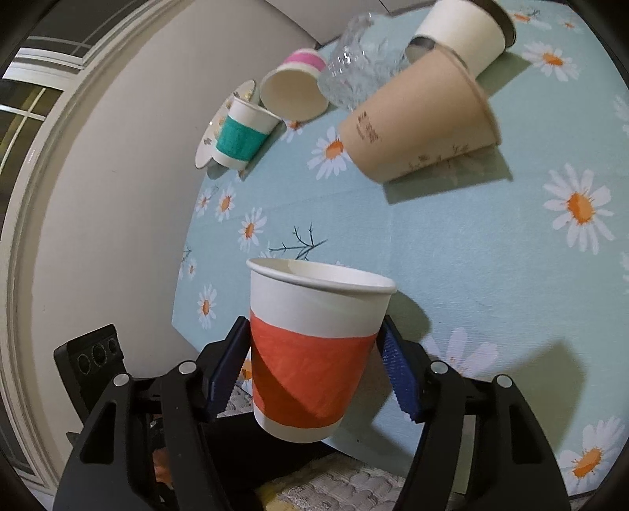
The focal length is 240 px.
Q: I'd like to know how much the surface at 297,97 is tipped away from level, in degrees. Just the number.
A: 83
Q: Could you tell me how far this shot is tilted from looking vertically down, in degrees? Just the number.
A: 44
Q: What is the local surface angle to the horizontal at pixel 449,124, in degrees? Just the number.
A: 67
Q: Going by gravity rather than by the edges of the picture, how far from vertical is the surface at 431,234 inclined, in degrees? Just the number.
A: 90
